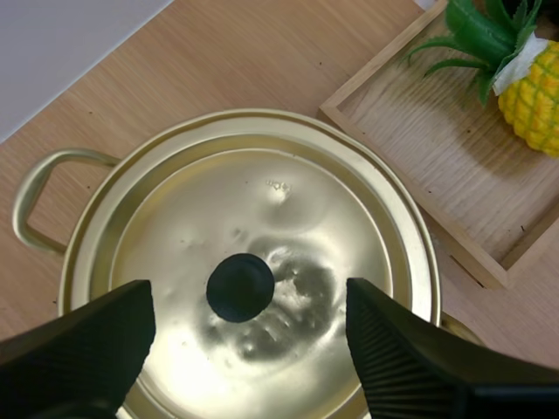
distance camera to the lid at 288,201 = 16.0 cm
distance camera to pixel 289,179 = 16.3 cm
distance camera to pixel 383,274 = 15.4 cm
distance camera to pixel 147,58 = 25.2 cm
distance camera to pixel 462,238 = 20.4 cm
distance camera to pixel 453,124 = 23.2 cm
